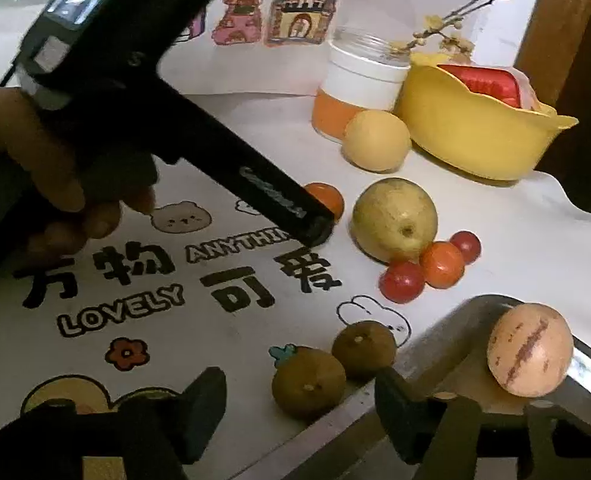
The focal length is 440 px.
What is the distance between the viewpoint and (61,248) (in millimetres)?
187

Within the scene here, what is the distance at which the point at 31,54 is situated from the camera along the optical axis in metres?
0.145

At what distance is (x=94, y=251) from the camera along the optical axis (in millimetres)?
227

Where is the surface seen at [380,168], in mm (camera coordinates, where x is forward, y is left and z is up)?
(390, -75, 65)

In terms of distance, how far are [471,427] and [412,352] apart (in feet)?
0.449

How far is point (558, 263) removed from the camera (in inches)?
13.83

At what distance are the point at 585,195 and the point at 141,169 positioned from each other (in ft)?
2.499

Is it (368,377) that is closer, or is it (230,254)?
(368,377)

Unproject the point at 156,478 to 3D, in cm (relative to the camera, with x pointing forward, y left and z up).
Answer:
(6.0, 2.2, -3.7)

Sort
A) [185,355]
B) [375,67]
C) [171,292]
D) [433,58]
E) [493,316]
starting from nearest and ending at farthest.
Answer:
1. [185,355]
2. [171,292]
3. [493,316]
4. [375,67]
5. [433,58]

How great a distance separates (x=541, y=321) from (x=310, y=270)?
0.132 meters

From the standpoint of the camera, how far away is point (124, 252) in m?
0.233

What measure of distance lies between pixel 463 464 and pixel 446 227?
0.304m

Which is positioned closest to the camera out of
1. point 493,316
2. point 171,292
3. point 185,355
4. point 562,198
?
point 185,355

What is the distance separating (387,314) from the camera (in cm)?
24.2

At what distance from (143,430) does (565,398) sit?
23.3 centimetres

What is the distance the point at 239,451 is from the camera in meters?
0.155

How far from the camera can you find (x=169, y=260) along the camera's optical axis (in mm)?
236

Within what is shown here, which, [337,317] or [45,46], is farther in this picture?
[337,317]

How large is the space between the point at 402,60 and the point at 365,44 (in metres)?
0.039

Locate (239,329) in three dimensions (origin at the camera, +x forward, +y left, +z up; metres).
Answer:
(0.207, 0.027, -0.042)

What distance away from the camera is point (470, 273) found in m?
0.300

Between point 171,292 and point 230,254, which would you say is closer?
point 171,292
